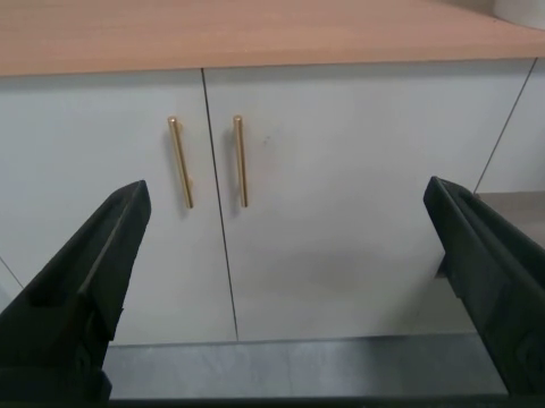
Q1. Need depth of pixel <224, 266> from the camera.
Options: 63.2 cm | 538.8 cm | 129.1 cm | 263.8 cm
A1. 63.2 cm

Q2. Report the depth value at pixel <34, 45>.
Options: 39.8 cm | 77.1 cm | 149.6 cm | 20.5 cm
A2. 39.8 cm

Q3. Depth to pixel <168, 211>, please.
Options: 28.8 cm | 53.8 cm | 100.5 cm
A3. 53.8 cm

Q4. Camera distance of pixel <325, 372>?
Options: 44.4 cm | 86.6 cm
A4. 86.6 cm

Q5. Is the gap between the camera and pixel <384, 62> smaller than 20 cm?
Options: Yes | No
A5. No

